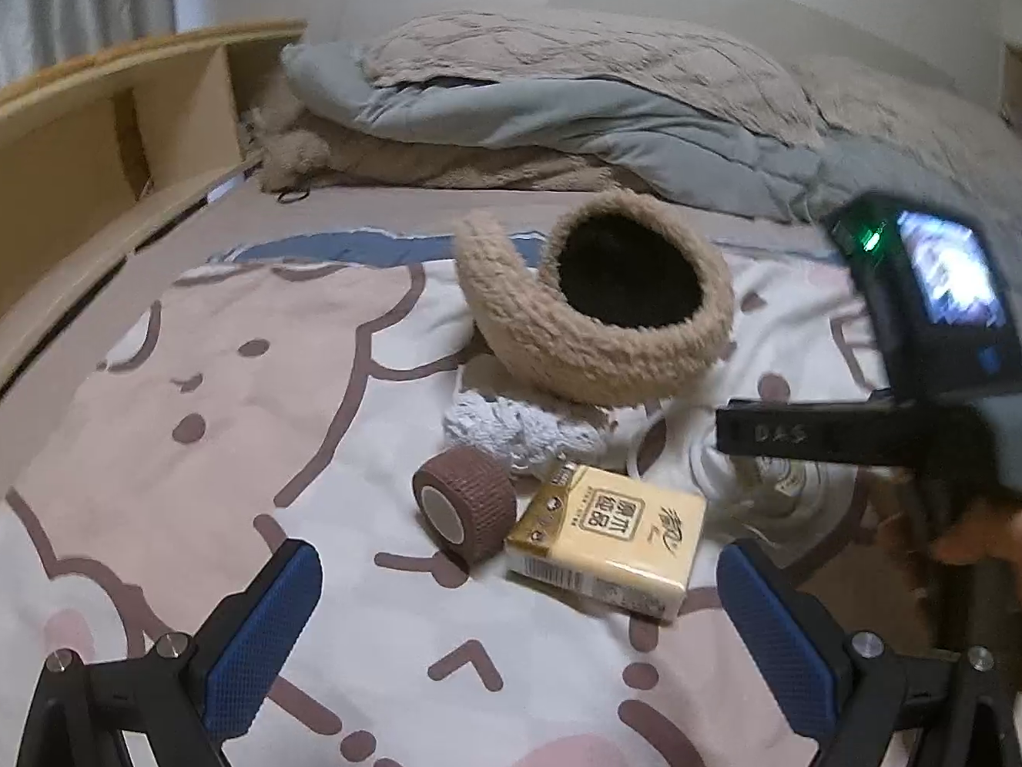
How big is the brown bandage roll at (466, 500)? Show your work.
True span ≈ 4.8 cm
Opposite edges: (442, 452), (494, 555)
Apparent span = √((494 - 442)² + (555 - 452)²) = 115 px
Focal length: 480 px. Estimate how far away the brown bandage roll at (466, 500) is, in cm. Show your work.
Distance from the camera = focal length × true span / apparent span = 480 × 4.8 / 115 = 20.0 cm
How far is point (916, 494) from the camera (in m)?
0.11
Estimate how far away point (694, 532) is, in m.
0.17
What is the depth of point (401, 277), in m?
0.34
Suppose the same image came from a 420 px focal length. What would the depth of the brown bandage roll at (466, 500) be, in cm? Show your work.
Distance from the camera = focal length × true span / apparent span = 420 × 4.8 / 115 = 17.5 cm
